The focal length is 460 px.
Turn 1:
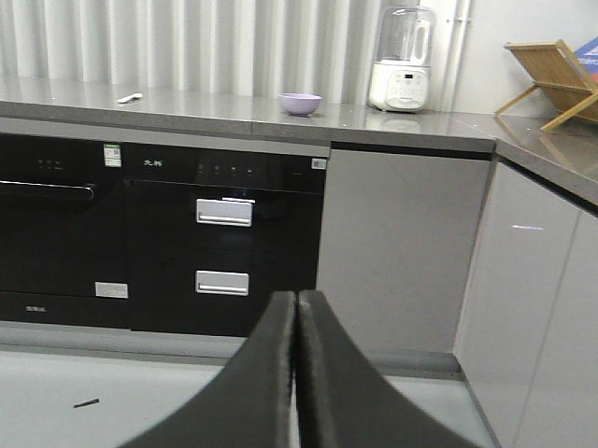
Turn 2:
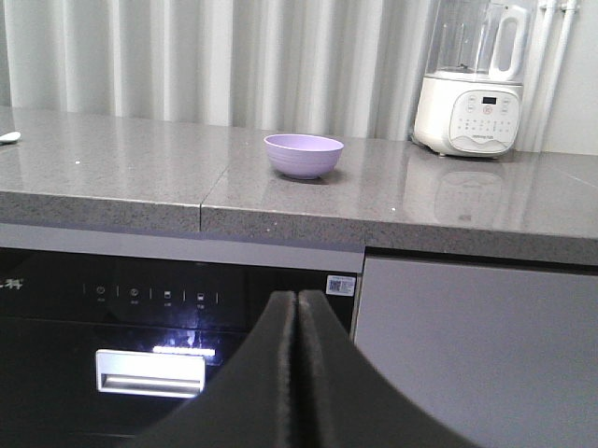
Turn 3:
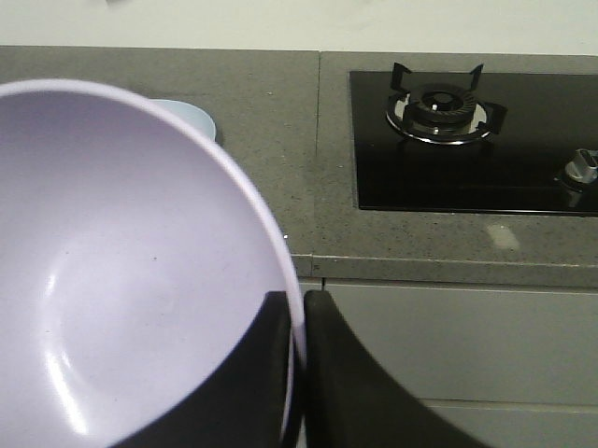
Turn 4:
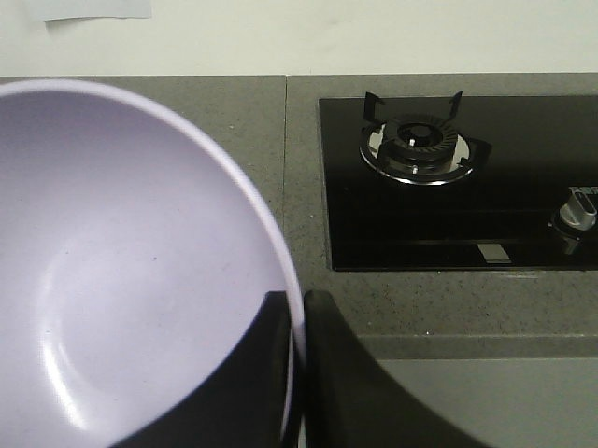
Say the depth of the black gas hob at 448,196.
around 0.6 m
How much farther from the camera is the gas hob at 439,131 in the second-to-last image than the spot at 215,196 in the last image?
0.6 m
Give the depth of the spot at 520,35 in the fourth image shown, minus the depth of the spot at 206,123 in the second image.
-0.4 m
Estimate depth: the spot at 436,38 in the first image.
around 1.8 m
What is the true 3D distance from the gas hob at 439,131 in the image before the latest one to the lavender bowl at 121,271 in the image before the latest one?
around 0.7 m
